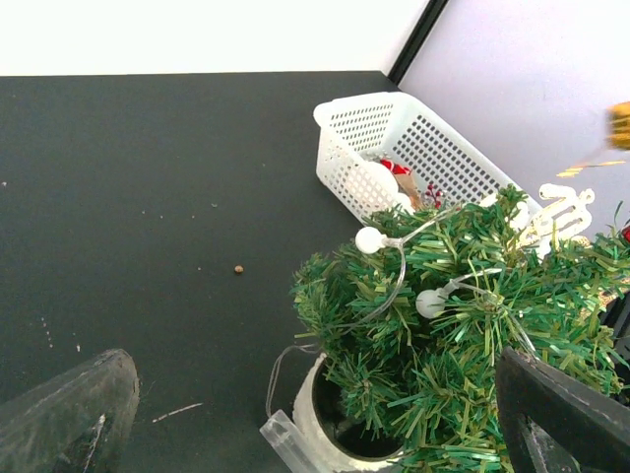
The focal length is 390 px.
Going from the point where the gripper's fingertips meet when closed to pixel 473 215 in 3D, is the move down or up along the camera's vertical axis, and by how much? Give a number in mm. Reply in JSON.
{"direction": "up", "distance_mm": 46}

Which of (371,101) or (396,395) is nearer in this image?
(396,395)

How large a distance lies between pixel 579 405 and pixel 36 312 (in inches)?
15.76

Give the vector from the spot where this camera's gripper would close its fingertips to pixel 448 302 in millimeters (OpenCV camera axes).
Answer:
(64, -2, 94)

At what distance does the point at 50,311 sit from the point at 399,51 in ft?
3.071

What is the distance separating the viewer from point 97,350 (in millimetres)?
337

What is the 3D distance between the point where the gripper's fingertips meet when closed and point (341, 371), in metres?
0.152

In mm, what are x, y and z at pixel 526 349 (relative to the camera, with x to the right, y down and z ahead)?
(89, 47, 164)

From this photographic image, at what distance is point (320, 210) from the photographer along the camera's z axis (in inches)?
22.14

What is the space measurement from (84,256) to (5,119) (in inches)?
8.54

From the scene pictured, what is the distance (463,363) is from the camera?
170mm

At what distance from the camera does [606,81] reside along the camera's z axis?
2.357 ft

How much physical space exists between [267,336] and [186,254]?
0.422ft

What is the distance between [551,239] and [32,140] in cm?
53.1

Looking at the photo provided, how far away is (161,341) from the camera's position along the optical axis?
1.192ft

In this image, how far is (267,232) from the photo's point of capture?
0.498m

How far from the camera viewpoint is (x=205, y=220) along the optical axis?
1.547 ft

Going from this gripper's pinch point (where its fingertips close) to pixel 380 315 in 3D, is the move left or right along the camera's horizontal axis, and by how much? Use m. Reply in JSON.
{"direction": "right", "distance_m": 0.033}

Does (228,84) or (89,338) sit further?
(228,84)

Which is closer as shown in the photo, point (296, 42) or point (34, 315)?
point (34, 315)

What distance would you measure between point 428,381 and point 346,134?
1.624 feet

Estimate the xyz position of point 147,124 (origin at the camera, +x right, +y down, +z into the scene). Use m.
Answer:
(-0.236, -0.159, 0.535)

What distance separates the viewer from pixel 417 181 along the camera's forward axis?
69.9 cm

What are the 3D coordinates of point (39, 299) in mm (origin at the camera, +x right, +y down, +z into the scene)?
(-250, 54, 346)

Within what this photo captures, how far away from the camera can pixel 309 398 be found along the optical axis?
0.319m

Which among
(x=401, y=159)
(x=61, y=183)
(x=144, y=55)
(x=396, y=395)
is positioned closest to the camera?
(x=396, y=395)

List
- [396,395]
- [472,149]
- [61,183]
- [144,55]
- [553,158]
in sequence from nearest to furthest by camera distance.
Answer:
1. [396,395]
2. [61,183]
3. [144,55]
4. [472,149]
5. [553,158]
